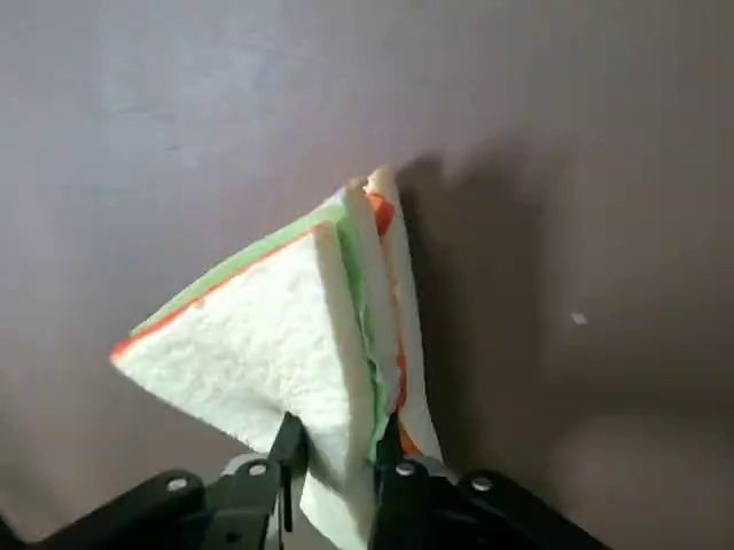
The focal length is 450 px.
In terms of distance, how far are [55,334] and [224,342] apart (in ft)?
0.87

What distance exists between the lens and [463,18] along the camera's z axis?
0.379ft

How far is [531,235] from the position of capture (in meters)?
0.13

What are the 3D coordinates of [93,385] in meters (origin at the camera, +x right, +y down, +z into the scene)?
(-0.206, 0.081, 0.329)

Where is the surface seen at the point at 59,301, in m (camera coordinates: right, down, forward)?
(-0.208, 0.017, 0.296)

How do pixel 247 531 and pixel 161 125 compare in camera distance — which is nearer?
pixel 247 531

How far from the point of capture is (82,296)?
277 mm

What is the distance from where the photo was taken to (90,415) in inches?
14.15

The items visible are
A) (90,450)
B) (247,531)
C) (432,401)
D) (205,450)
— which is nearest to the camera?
(247,531)

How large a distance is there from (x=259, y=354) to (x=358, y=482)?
1.97 inches

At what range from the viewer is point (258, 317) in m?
0.12

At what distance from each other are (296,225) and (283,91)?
0.05 metres

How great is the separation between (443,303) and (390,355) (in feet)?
0.11

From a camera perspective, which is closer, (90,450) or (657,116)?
(657,116)

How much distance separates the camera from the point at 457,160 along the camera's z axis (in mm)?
133

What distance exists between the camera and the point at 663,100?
104mm

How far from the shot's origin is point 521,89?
11.6cm
